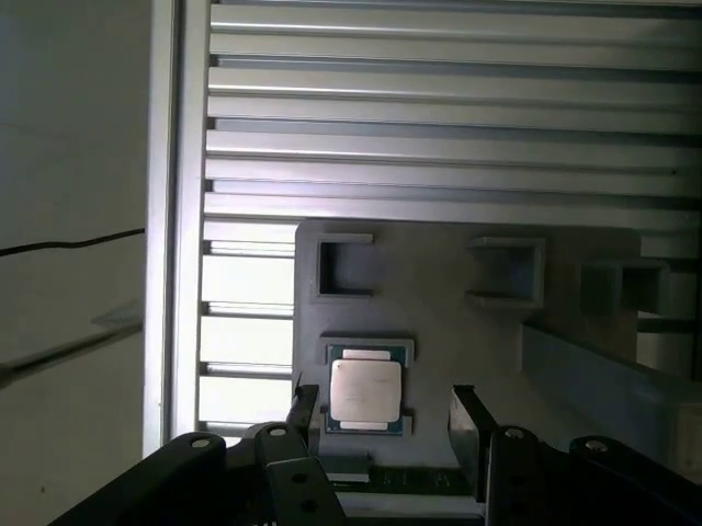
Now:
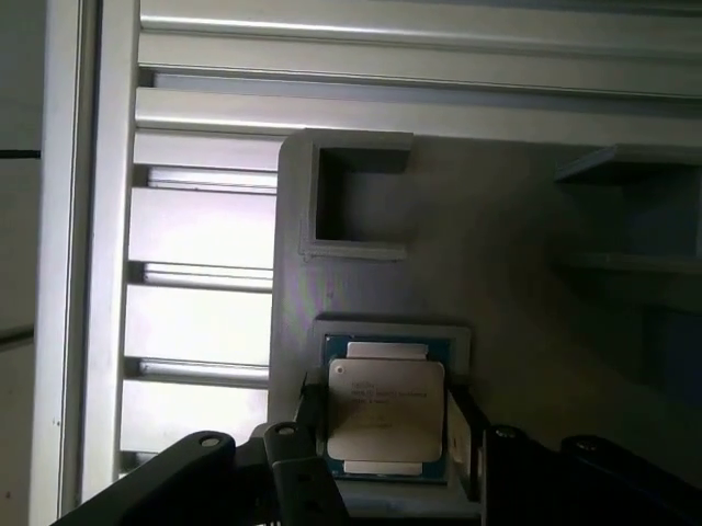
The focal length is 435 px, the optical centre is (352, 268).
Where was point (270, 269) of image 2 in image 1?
[292, 305]
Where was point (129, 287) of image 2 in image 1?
[202, 318]
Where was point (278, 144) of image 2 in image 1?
[294, 226]
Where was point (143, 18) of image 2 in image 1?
[207, 148]
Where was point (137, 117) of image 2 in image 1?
[205, 211]
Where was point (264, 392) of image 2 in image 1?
[289, 382]
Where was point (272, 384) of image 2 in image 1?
[294, 377]
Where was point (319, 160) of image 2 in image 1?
[320, 248]
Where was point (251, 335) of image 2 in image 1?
[280, 346]
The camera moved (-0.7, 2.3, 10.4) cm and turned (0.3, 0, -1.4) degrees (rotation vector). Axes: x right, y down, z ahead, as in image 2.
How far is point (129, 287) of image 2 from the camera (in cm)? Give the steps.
In image 1: (202, 318)
Lens distortion: small
With the camera's turn undone = (202, 318) rotated by (-0.3, 0, 1.4) degrees = (201, 317)
Shift in x = 201 - 129 = 72 px
Pixels from centre = 201 - 352 = -151 px
Depth = (focal length * move right - pixels from centre * move ahead) / shift = (435 * (-0.7) - (-151) * 10.4) / 72 = (-304.5 - (-1570.4)) / 72 = 1265.9 / 72 = 17.6 cm
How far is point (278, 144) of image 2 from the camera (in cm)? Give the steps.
In image 1: (294, 226)
Lens distortion: small
With the camera's turn undone = (294, 226) rotated by (-0.3, 0, 1.4) degrees = (295, 227)
Shift in y = 227 - 144 = 83 px
Pixels from centre = 227 - 268 = -41 px
Depth = (focal length * move down - pixels from centre * move ahead) / shift = (435 * 2.3 - (-41) * 10.4) / 83 = (1000.5 - (-426.4)) / 83 = 1426.9 / 83 = 17.2 cm
